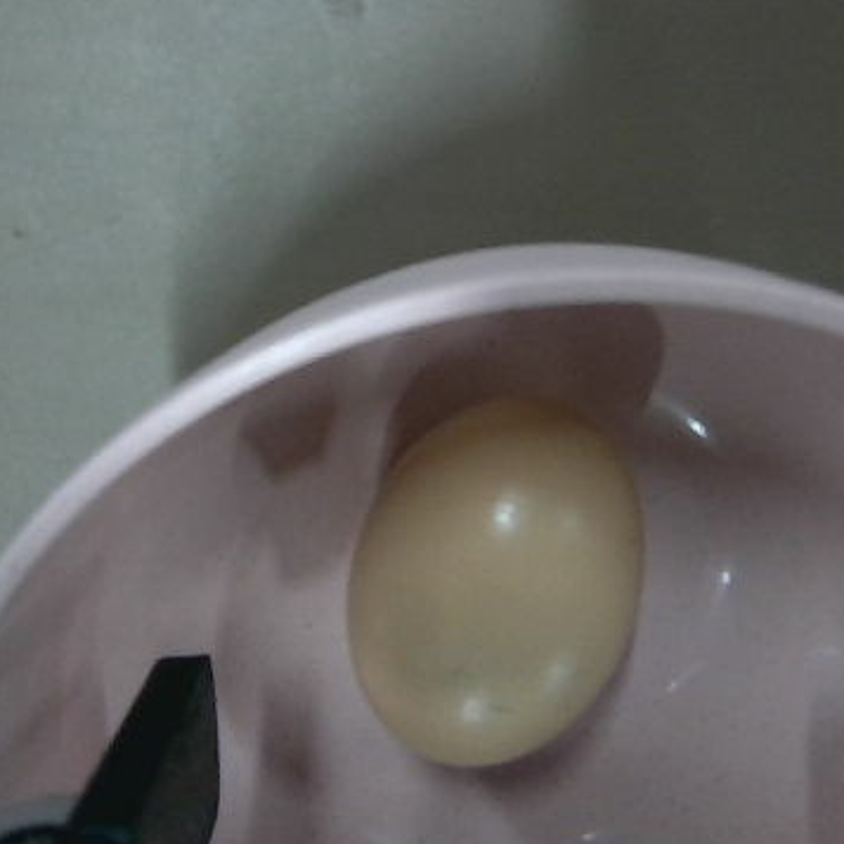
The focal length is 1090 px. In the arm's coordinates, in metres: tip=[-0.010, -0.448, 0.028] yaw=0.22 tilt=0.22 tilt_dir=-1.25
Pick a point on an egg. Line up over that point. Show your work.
Egg: at (497, 582)
Spot straight below the gripper: (535, 680)
Offset right in the picture ≈ -0.006 m
Offset up in the picture ≈ 0.016 m
Picture right, in the arm's axes = (cos(yaw), sin(yaw)) = (cos(0.22), sin(0.22)) = (0.976, 0.218)
Picture up, in the arm's axes = (-sin(yaw), cos(yaw)) = (-0.218, 0.976)
Move = offset right × picture right + offset up × picture up = -0.006 × (0.976, 0.218) + 0.016 × (-0.218, 0.976) = (-0.009, 0.014) m
Target = tip + move = (-0.010, -0.448) + (-0.009, 0.014) = (-0.019, -0.434) m
Length of the move = √((-0.009)² + 0.014²) = 0.017 m
Lined up before moving (within 0.02 m)? 0.017 < 0.02, so yes
